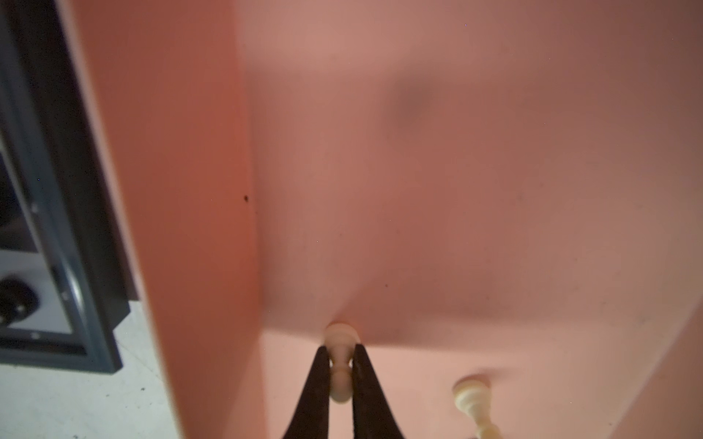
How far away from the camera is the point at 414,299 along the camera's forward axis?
9.5cm

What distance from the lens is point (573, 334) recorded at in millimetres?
99

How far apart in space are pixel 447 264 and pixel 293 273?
0.184 feet

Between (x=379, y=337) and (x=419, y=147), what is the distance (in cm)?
7.2

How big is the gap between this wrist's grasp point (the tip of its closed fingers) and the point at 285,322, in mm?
24

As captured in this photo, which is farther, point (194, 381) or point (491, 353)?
point (491, 353)

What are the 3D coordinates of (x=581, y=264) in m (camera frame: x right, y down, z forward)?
(0.087, 0.015, 0.089)

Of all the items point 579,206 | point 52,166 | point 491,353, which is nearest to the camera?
point 52,166

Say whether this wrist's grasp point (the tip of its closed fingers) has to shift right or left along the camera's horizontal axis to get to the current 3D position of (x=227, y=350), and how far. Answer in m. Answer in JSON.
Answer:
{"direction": "left", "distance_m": 0.035}

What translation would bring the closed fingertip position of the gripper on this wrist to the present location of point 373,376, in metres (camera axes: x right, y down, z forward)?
(0.011, -0.005, -0.019)

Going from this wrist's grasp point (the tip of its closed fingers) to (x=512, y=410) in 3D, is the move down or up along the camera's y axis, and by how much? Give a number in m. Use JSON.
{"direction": "down", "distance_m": 0.034}

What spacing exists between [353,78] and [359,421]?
3.53 inches

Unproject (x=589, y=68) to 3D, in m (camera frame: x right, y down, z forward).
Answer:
(0.069, -0.039, 0.068)

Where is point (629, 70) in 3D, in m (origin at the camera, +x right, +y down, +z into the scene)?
(0.080, -0.038, 0.068)

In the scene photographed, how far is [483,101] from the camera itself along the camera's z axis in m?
0.071

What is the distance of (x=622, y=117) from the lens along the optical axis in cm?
7.2

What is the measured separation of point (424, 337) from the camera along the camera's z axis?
0.332ft

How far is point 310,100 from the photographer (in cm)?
7.1

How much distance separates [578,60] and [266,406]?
0.546ft

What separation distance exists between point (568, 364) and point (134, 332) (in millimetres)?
187

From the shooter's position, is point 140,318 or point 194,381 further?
point 140,318

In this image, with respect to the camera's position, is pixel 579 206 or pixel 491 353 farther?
pixel 491 353

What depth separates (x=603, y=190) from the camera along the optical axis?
3.13 inches

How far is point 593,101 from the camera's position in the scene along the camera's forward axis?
7.1 centimetres

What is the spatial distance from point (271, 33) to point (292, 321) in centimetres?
9.1

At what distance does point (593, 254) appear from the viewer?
0.087 m

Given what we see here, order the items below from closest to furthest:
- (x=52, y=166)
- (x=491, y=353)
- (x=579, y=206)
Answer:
1. (x=52, y=166)
2. (x=579, y=206)
3. (x=491, y=353)
